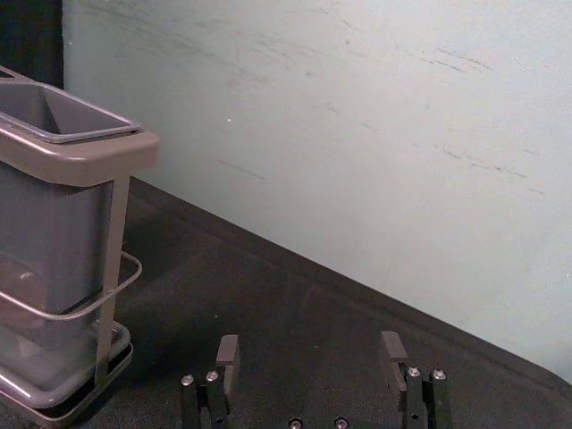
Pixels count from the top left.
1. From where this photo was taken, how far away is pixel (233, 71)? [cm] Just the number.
68.7
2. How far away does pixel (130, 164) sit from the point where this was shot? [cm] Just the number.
14.9
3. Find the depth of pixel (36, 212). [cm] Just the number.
14.4
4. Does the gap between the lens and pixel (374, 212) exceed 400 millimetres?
Yes
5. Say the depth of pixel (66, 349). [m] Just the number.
0.212
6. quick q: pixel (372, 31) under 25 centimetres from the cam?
No
